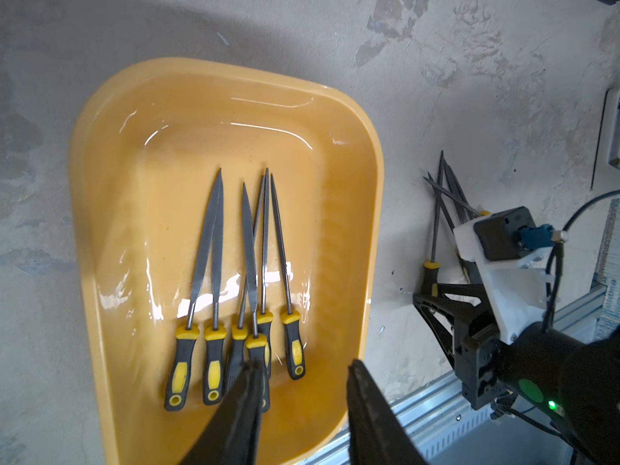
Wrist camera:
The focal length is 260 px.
Input: Please report the distance between the lens and the spot at (181, 205). [m] Answer in a sentence.
Output: From the lens, the spot at (181, 205) is about 0.19 m away.
Input: Is the spot at (460, 222) farther from the camera than the storage box at (227, 71)? (yes/no)
Output: Yes.
Input: Is the spot at (291, 84) at a shallower depth than the spot at (599, 302)? (yes/no)
Output: Yes.
Input: Relative to the camera, is the spot at (105, 377) nearer than the spot at (356, 298)? (yes/no)
Output: Yes.
Input: How much distance separates the camera from the spot at (607, 86)? [m] Answer in a sentence.
Output: The camera sees the spot at (607, 86) at a depth of 0.39 m.
Input: Estimate the real-world distance between the storage box at (227, 71) and the spot at (181, 205). [m] Answer in a sentence.
Output: The distance separating the storage box at (227, 71) and the spot at (181, 205) is roughly 0.10 m.
